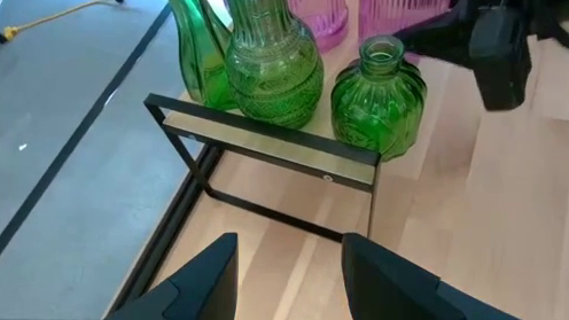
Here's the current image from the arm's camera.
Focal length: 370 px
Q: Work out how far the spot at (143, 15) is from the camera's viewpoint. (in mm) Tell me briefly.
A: About 2226 millimetres from the camera.
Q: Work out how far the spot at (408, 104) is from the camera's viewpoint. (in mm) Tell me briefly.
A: About 254 millimetres from the camera.
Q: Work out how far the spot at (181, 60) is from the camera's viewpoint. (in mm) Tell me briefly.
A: About 307 millimetres from the camera.
